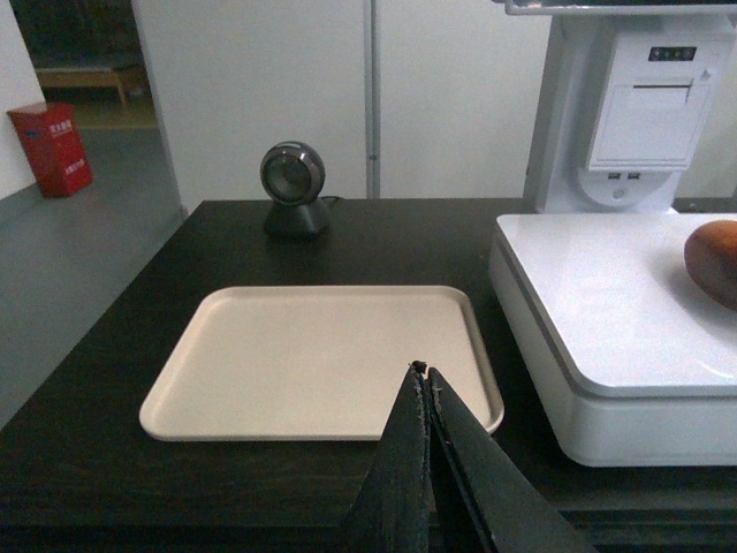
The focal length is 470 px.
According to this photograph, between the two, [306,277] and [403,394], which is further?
[306,277]

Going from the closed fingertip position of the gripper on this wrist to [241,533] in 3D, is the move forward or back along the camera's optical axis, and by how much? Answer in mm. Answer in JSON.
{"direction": "forward", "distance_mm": 220}

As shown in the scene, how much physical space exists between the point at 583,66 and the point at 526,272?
27.6cm

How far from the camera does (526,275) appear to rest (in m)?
0.415

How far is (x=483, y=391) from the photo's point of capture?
411mm

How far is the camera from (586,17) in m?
0.493

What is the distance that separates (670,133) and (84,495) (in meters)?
0.663

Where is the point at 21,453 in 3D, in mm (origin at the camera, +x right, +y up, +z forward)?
(-286, -132, 368)

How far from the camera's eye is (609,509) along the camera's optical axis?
31.8 cm

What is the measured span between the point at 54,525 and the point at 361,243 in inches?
18.22

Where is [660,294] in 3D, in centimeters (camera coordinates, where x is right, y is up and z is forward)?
(23.7, -0.5, 38.9)

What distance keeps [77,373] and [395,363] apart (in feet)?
1.003

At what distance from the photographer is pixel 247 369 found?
44.5cm

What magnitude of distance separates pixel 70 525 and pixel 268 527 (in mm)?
140

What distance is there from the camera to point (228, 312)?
52.6cm

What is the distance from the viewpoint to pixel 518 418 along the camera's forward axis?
384 mm

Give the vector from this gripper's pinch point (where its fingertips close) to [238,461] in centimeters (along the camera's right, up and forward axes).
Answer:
(-11.8, -11.2, 25.9)

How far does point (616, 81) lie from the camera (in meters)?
0.492

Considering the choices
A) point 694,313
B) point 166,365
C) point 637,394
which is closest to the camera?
point 637,394

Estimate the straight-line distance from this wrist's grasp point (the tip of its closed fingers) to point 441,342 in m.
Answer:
0.378

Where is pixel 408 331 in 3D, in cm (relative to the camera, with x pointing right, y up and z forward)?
(3.0, -4.6, 49.0)

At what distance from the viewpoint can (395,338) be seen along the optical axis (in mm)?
481

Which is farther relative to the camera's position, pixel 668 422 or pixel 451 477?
pixel 668 422

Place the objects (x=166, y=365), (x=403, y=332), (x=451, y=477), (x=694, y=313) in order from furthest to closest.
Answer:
(x=403, y=332) > (x=166, y=365) > (x=694, y=313) > (x=451, y=477)

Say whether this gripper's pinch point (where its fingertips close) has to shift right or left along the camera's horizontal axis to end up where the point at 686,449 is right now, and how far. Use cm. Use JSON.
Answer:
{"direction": "right", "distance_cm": 20.4}

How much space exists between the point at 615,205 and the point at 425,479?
0.610 metres

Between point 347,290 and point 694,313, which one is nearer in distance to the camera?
point 694,313
